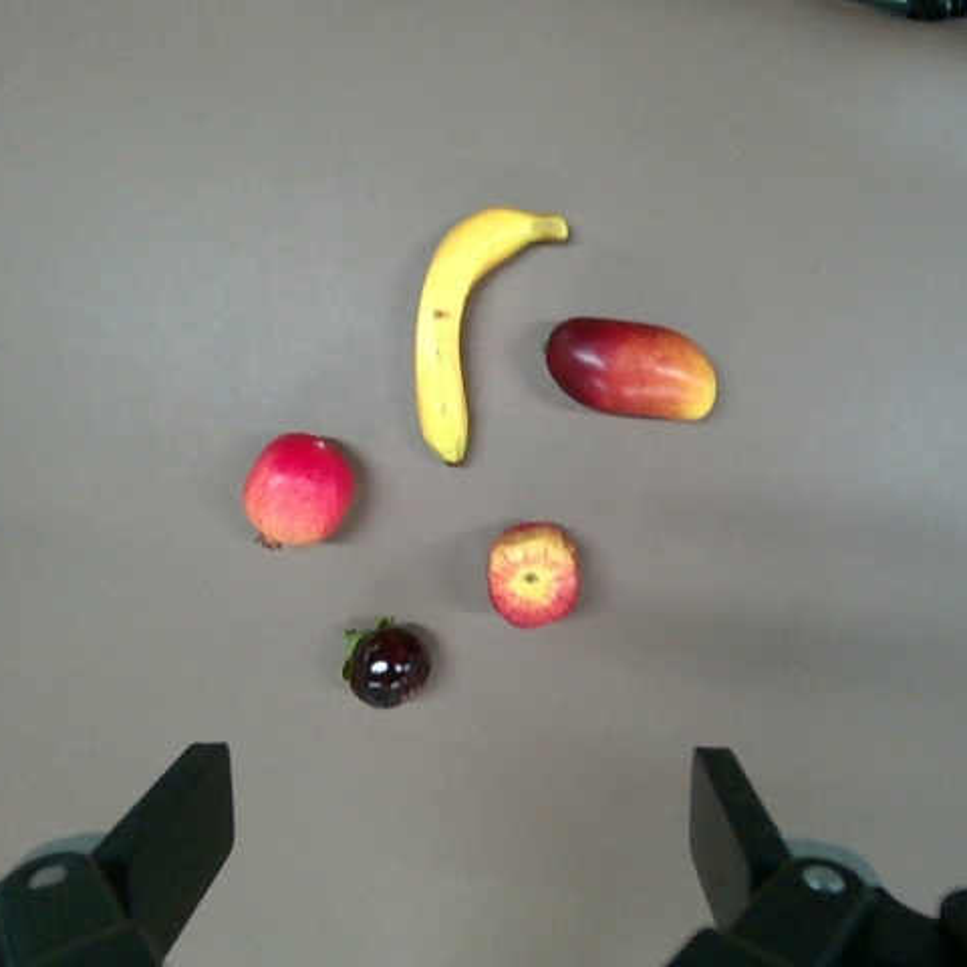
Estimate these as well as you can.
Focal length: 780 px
[request] Judging by the image, how wide do you think the red fruit at 299,484 is? Roughly is fine.
[reply] 73 mm
[request] Checking: how far is the banana from my camera right now? Roughly is fine.
[reply] 543 mm
[request] width of the apple at 532,575? Roughly is fine.
[reply] 61 mm
